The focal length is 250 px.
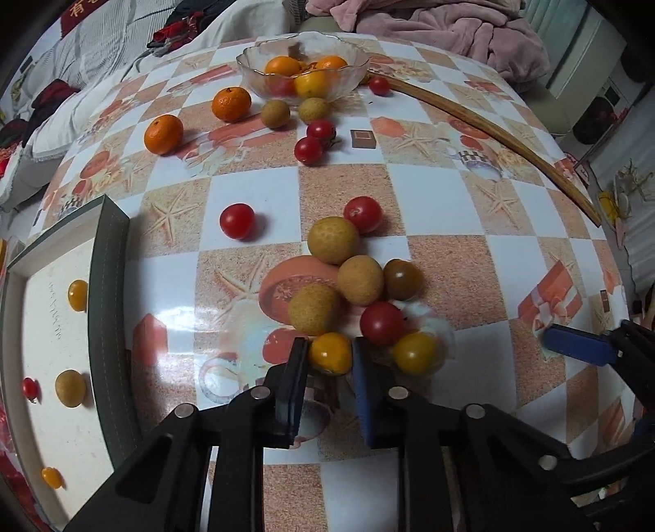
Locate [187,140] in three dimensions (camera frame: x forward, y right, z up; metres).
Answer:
(0.179, -0.131, 0.128)

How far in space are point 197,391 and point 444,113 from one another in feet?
1.069

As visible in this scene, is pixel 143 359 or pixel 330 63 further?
pixel 330 63

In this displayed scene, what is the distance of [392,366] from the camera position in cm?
12.7

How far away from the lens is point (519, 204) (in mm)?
174

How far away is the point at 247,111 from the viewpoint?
0.606ft

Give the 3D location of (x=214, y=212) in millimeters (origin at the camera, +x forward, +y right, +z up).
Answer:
(154, -78, 45)

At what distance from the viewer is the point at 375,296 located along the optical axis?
0.121m

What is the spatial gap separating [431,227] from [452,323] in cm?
6.5

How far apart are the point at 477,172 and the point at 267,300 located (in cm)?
20.1

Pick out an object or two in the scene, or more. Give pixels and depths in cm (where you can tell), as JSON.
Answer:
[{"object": "curved wooden stick", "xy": [491, 131], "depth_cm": 19.8}, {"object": "orange-yellow cherry tomato", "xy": [330, 352], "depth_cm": 11.0}, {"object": "white tray", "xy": [107, 286]}, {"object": "lone red tomato", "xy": [236, 221], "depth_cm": 13.4}]

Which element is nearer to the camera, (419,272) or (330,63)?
(419,272)

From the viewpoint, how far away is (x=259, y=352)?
0.126 meters

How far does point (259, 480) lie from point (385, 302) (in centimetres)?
9.8

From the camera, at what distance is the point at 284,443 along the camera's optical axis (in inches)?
2.60

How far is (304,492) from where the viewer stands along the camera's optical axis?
0.332 ft

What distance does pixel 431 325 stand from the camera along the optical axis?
5.34 inches
